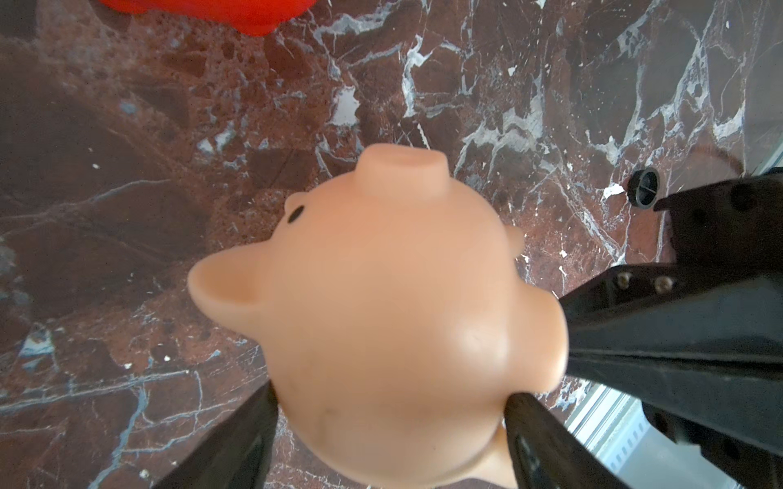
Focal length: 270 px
* **estimated depth of the peach-tan piggy bank at pixel (x=387, y=308):** 73 mm.
* **gripper-frame in-plane fingertip move to the peach-tan piggy bank at pixel (x=387, y=308):** 1 mm to the left; 41 mm up.
